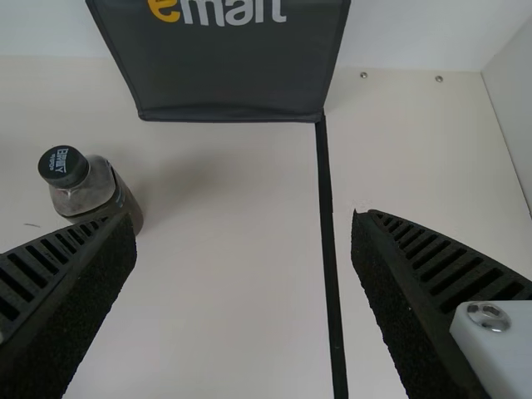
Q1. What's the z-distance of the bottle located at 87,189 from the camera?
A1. 33 centimeters

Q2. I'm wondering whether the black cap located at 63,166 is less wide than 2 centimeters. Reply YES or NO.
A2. NO

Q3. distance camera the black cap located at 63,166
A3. 30 centimeters

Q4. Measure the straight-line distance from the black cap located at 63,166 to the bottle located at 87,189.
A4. 3 centimeters

